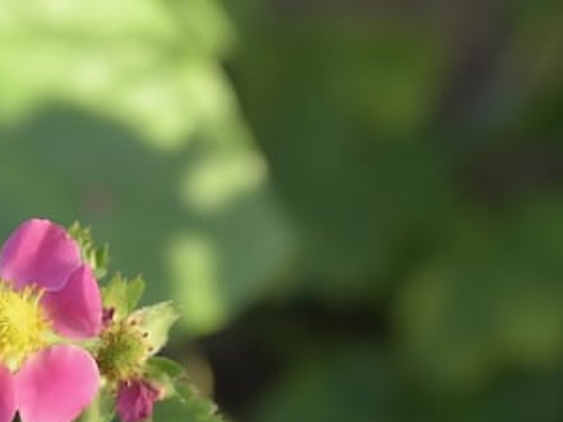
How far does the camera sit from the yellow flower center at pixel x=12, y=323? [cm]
About 33.2 centimeters from the camera.
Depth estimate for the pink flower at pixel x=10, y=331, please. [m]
Close to 0.333 meters.
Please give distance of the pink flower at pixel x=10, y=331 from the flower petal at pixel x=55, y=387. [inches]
It comes to 0.4 inches.
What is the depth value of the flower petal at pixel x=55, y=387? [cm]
The camera is 32.9 centimeters from the flower petal at pixel x=55, y=387.
